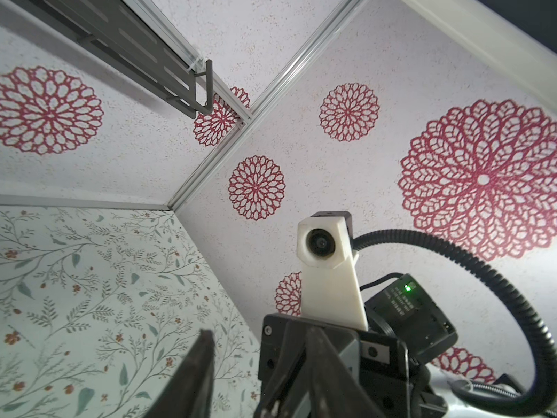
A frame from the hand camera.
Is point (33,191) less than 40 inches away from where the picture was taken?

Yes

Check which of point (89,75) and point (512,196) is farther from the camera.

Point (512,196)

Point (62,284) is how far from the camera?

About 15.2 inches

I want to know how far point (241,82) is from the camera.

About 26.0 inches

